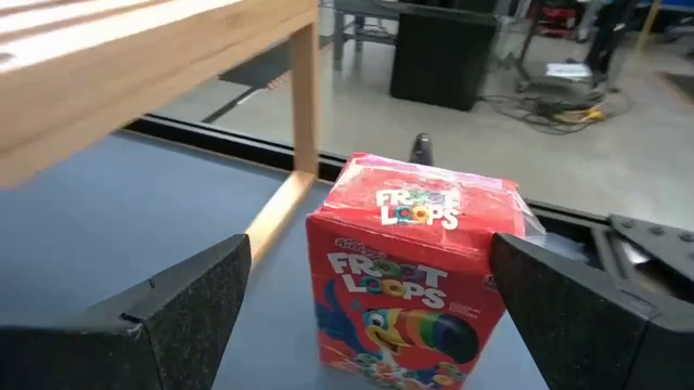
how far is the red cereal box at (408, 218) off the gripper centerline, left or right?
That's 1.1 centimeters to the right.
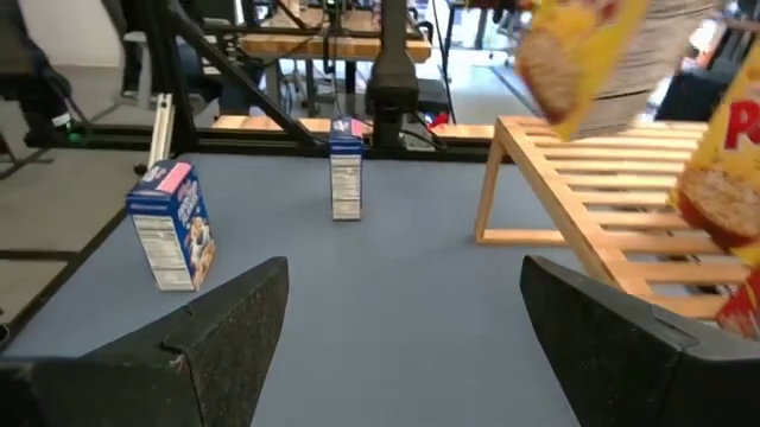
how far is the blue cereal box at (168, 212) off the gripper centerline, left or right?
That's 20.6 centimeters to the left.
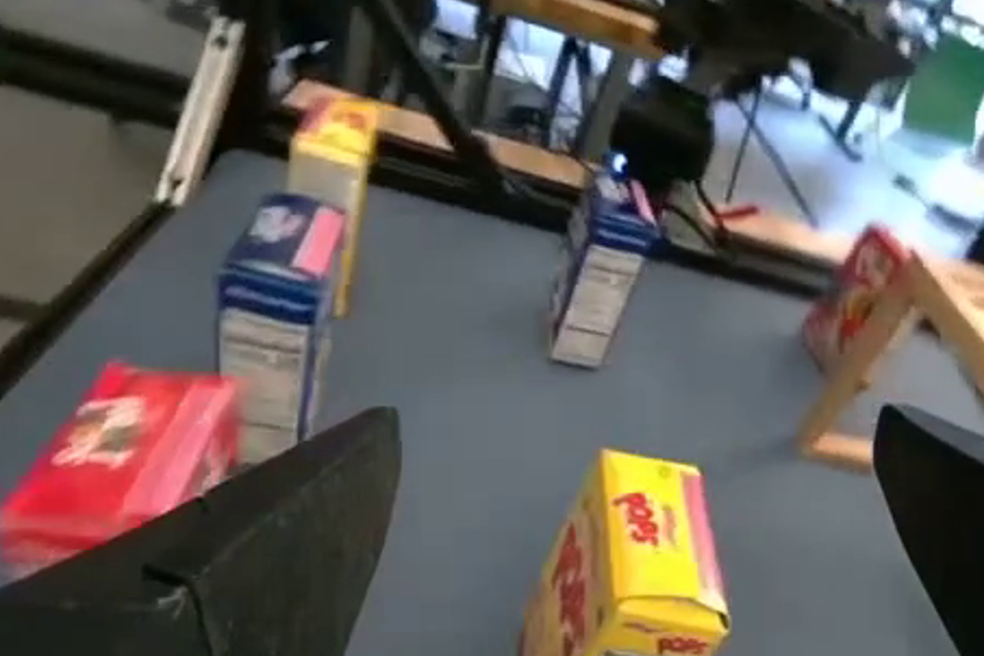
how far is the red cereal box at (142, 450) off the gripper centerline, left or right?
That's 14.3 centimeters to the left.
